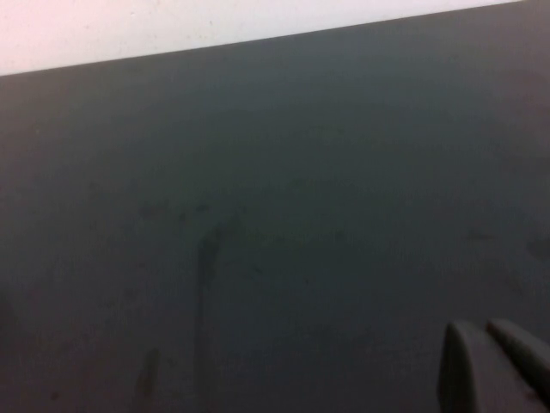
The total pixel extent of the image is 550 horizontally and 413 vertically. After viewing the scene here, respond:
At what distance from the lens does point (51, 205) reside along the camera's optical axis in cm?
36.2

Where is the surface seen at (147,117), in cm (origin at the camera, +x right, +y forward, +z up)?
(-10.2, 43.9, 8.0)

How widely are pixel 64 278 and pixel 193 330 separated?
0.095m

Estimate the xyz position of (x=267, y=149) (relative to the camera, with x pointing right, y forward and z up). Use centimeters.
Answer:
(0.0, 37.9, 4.6)

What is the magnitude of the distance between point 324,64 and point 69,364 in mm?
331

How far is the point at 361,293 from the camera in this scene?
0.899ft

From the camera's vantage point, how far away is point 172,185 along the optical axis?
0.367m

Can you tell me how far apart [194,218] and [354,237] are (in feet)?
0.344

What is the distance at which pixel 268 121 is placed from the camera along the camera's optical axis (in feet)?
1.334

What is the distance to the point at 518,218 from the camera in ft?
0.990

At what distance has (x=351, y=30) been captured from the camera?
52.0cm

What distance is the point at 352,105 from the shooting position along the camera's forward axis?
41.2cm

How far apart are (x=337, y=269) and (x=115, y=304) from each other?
126 mm

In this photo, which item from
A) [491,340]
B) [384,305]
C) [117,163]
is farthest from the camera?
[117,163]

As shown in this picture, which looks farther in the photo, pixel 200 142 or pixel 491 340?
pixel 200 142

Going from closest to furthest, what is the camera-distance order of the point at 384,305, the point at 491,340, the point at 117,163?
the point at 491,340 < the point at 384,305 < the point at 117,163

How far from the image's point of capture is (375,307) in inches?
10.49

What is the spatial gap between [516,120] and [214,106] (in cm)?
23.6

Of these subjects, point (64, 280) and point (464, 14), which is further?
point (464, 14)

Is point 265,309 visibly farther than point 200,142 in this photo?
No

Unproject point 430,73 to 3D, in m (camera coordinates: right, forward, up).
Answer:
(0.137, 0.438, 0.117)

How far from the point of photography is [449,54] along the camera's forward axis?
0.459 metres

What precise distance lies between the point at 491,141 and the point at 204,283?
0.722ft
